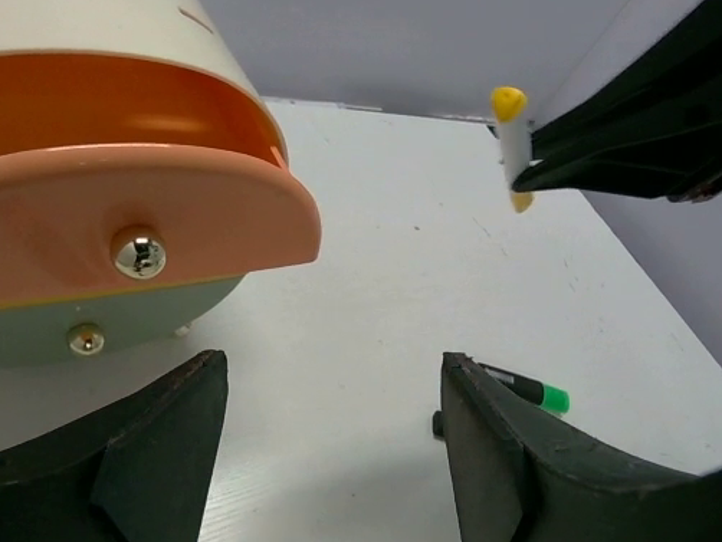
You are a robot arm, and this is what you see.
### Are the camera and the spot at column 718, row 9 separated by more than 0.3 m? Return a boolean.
False

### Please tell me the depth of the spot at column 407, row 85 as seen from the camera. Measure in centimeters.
84.8 cm.

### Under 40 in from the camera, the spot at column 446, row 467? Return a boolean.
True

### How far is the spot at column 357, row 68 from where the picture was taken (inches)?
30.7 in.

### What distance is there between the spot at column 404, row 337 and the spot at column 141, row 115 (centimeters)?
33.0 cm.

